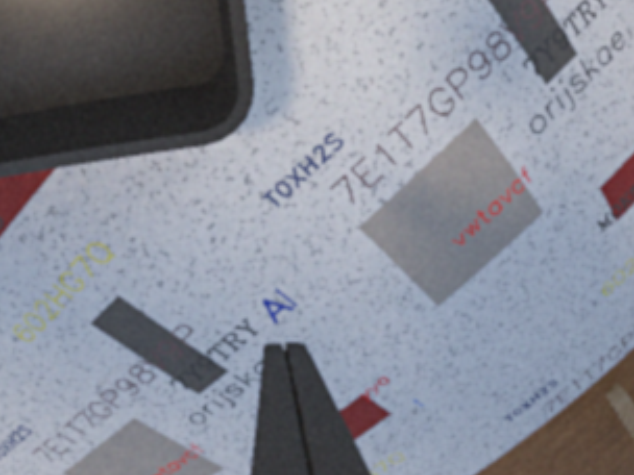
[request] Is the bin seen at (28, 21) more distant from the camera than 25 inches?
A: Yes B: No
[reply] B
[request] How far is the point at (595, 259) away from the bin seen at (28, 21)?
A: 8.4 inches B: 17.0 inches
[reply] B
[request] Estimate depth: the point at (180, 369).
A: 73.8 inches B: 33.8 inches C: 15.5 inches
[reply] C
[request] From this vantage point, how far off is the point at (595, 259)?
A: 26.6 inches B: 10.7 inches C: 41.8 inches D: 16.9 inches
[reply] D
[request] Depth estimate for the point at (34, 390), please.
A: 14.9 inches B: 27.9 inches
[reply] A
[request] Has the point at (245, 48) got more than 20 inches of space between it and the camera?
A: Yes B: No
[reply] B
[request] What is the depth value of the point at (445, 69)?
A: 12.9 inches B: 6.1 inches
[reply] A
